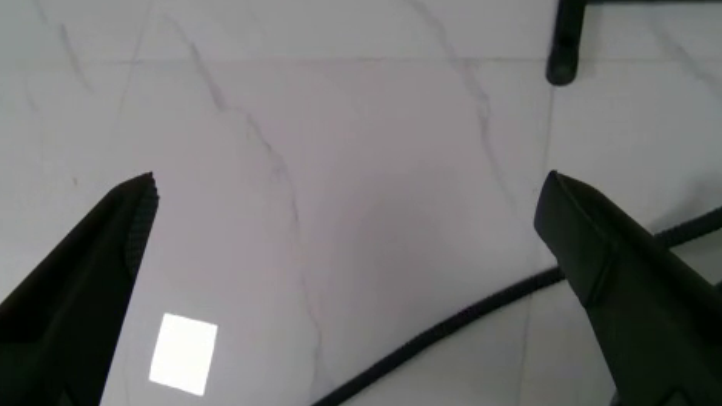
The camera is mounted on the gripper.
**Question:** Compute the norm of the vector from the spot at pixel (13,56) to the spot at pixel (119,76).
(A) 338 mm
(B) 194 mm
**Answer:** A

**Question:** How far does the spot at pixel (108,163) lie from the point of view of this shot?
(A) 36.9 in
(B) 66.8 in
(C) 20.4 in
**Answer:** A

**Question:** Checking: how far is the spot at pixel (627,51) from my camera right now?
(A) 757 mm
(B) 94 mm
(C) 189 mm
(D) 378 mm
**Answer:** A

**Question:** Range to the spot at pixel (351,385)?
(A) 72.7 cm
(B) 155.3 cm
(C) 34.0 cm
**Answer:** A

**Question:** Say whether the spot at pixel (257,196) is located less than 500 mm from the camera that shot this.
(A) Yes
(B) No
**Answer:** B

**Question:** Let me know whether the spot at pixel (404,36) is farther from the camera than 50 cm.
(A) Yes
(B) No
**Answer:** A

